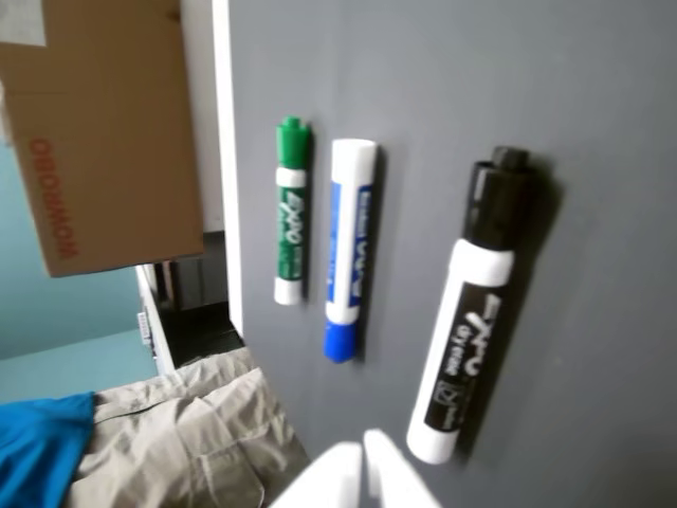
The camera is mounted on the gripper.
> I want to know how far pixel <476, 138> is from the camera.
~4.6 in
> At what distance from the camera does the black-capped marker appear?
~4.4 in
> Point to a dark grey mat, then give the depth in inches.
<591, 107>, 3.5 in
